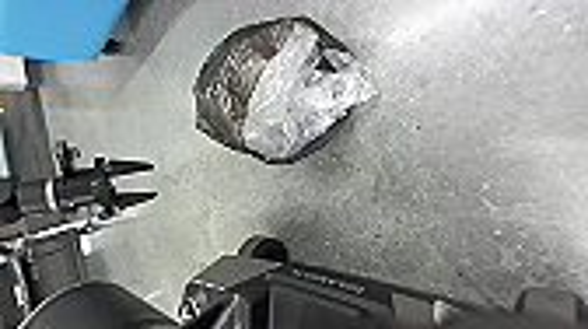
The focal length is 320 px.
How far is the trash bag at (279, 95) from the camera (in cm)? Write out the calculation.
Actual size ≈ 25.1 cm
Endpoints: (229, 40), (318, 139)
Size in pixels = sqrt((318 - 229)^2 + (139 - 40)^2) = 133 px
Distance = focal length * actual size / size in pixels = 320 * 25.1 / 133 = 60.4 cm
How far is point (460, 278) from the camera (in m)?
0.551
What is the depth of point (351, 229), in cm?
68.8
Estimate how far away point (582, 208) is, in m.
0.435
